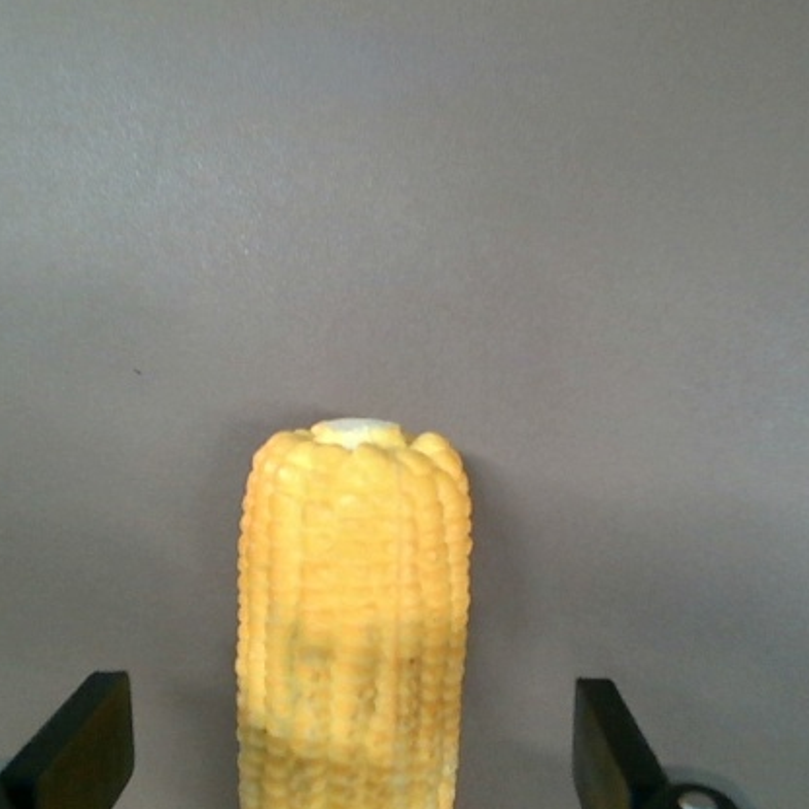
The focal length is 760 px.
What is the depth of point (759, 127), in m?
0.183
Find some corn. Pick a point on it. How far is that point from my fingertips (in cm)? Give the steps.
Where the fingertips would meet: pixel (359, 695), depth ≈ 16.4 cm
Corn: pixel (354, 526), depth ≈ 15.2 cm
Forward = object depth - fingertip depth = 15.2 - 16.4 = -1.2 cm
Right of the fingertips ≈ 0.0 cm
Down from the fingertips ≈ -3.9 cm
Straight-line distance = √(forward² + right² + down²) = √((-1.2)² + 0.0² + (-3.9)²) = 4.1 cm
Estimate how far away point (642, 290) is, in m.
0.187
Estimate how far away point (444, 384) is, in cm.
19.1
